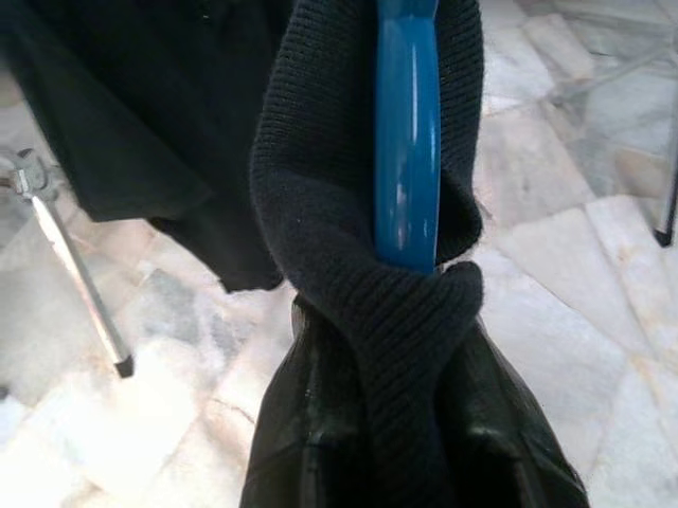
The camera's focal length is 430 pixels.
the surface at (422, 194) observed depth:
73 millimeters
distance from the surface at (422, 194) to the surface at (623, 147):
1167 millimeters
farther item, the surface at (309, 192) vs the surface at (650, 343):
The surface at (650, 343)
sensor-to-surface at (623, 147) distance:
1010 millimeters
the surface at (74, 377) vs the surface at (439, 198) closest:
The surface at (439, 198)
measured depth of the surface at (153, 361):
808 millimeters
